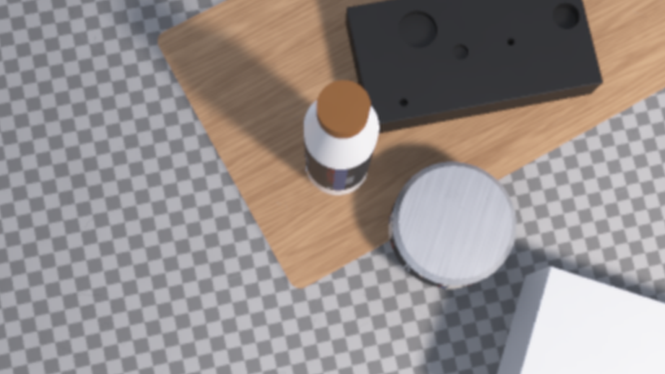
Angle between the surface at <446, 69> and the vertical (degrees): 90°
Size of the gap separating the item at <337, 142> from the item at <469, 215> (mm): 27mm
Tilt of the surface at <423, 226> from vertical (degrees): 90°
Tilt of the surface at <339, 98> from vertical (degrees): 90°
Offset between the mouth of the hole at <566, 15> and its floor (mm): 8mm
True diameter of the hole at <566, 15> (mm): 20mm
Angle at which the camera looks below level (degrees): 78°
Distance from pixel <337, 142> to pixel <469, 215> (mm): 123mm
